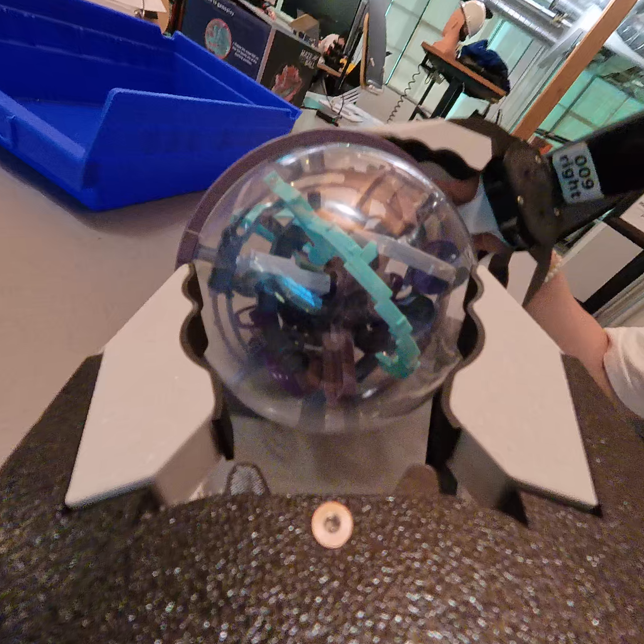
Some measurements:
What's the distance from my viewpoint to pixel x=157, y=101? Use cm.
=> 23.5
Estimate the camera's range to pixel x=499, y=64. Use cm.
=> 226.9
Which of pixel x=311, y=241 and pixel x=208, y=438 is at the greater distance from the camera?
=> pixel x=311, y=241
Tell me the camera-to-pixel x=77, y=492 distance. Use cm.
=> 6.2
